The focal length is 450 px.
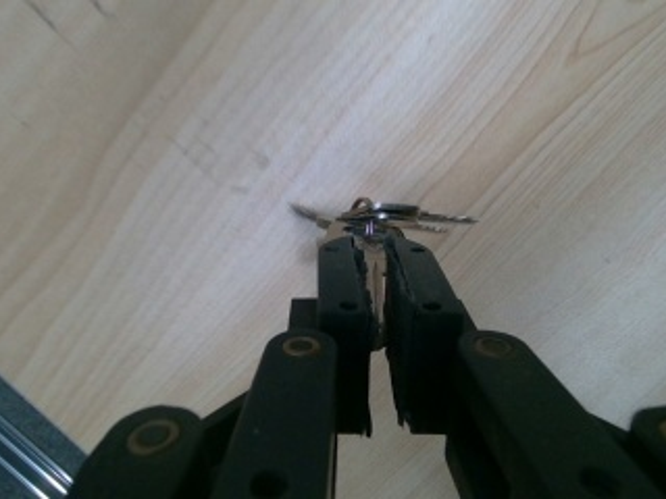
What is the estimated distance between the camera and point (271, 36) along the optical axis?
0.187 meters

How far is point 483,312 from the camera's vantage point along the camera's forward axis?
19.0 centimetres

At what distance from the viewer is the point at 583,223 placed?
18.3cm

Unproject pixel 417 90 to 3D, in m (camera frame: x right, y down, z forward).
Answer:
(0.034, -0.065, 0.184)

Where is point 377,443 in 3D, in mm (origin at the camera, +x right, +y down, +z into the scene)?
(20, 86, 199)

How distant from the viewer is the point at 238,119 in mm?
191

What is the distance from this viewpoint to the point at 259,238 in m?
0.195

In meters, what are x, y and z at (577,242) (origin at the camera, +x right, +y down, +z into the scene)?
(0.099, -0.003, 0.184)

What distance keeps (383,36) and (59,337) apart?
7.82 inches

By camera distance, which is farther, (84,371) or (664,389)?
(84,371)

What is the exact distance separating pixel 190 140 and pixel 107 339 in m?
0.100

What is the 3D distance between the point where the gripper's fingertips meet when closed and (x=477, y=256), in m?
0.092

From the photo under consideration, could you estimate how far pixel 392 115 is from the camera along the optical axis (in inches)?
7.31

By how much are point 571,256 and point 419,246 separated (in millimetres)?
107

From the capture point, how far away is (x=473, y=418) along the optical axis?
0.067 m

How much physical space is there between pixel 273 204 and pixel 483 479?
0.146 meters

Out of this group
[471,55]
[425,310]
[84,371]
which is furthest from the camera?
[84,371]

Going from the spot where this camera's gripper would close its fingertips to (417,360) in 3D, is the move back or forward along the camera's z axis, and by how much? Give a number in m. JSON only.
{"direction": "back", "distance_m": 0.032}

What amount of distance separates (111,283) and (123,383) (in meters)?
0.047

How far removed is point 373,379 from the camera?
0.649ft

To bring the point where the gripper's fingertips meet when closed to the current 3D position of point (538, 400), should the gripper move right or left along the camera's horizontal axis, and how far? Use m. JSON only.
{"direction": "right", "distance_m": 0.019}

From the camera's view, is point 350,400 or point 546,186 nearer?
point 350,400

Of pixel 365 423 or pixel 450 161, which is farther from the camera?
pixel 450 161

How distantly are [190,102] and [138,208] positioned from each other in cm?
5.2

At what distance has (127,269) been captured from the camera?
0.662 ft

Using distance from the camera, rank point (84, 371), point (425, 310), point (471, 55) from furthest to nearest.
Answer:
point (84, 371), point (471, 55), point (425, 310)

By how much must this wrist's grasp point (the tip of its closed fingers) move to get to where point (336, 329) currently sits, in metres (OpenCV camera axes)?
(-0.008, 0.008, -0.033)
